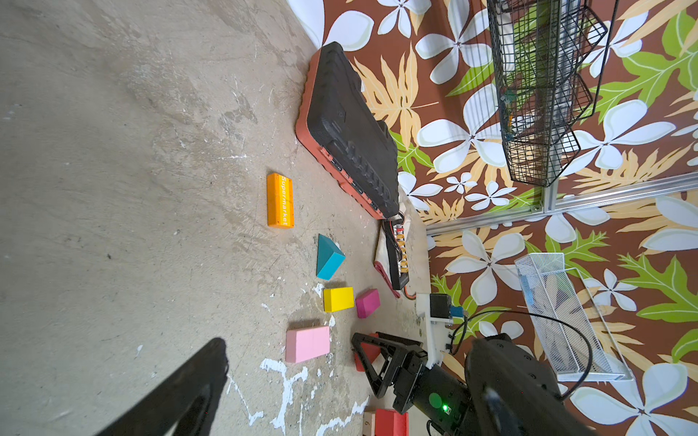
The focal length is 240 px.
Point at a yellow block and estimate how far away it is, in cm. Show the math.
Pixel: (280, 185)
Edges: (280, 175), (281, 227)
Apparent span = √((281 - 280)² + (227 - 175)²) = 52 px
Actual span ≈ 5.9 cm
Distance = focal length · actual span / apparent span = 240 · 5.9 / 52 = 27.2 cm
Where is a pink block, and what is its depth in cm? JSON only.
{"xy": [306, 341], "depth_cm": 27.2}
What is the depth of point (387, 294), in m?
0.516
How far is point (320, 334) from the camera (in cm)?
29.3
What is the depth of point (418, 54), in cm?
48.6
